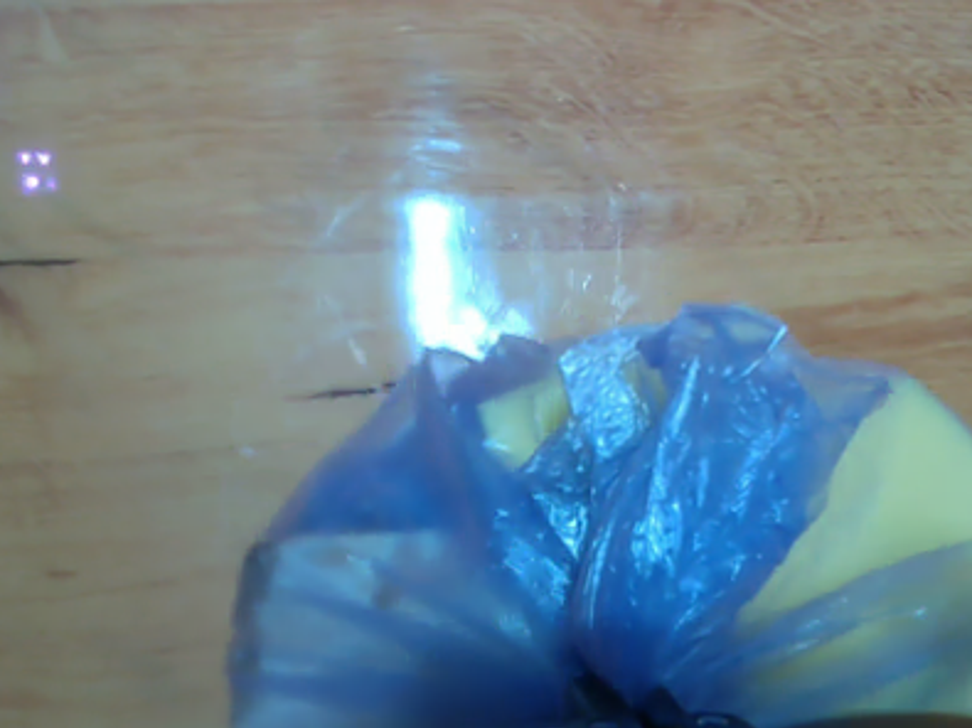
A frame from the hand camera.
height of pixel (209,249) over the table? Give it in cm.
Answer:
Its height is 0.0cm.
